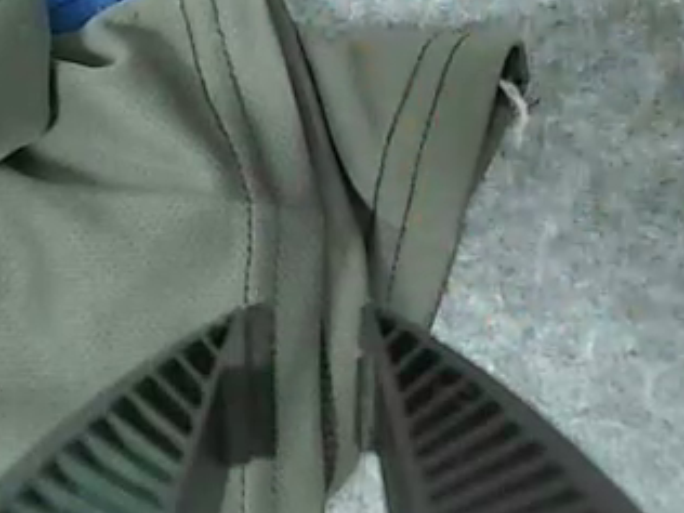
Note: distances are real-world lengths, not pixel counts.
### How far is the point at (x=490, y=399) away from the point at (x=527, y=169)?
about 5 inches

### is the point at (x=507, y=178) behind the point at (x=165, y=496) depth-wise
(yes/no)
yes

### Check whether the distance from the camera to the point at (x=527, y=169) is below 5 inches. (yes/no)
no

### What's the depth of the point at (x=490, y=399) in this frame?
about 4 inches

### The point at (x=514, y=475) is how far from the point at (x=579, y=299)?
about 5 inches

